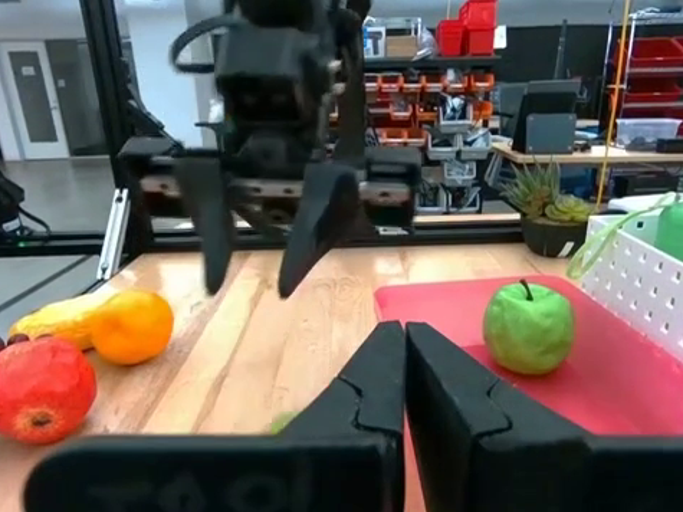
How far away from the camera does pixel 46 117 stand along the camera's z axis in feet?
15.250

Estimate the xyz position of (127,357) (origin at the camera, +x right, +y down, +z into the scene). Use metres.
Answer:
(-0.201, 0.095, 0.438)

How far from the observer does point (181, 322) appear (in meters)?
0.545

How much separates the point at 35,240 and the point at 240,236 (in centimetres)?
37.3

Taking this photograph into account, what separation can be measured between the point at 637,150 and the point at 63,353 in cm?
247.8

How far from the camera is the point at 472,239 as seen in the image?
762 millimetres

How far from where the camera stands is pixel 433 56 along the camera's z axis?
2049mm

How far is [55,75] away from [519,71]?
14.071 ft

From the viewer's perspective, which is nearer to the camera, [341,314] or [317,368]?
[317,368]

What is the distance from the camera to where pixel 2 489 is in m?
0.321

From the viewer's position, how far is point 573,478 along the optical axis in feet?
0.118

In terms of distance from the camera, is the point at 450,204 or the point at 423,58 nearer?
the point at 423,58

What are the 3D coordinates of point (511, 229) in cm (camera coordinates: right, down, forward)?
(28.5, -4.5, 76.3)

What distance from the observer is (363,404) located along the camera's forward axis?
0.064 meters

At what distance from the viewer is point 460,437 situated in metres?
0.062

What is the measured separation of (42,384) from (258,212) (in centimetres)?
20.5

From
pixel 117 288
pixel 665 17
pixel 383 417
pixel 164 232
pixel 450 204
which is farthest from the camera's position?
pixel 665 17

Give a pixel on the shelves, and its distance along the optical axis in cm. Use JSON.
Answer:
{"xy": [433, 62], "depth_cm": 203.5}
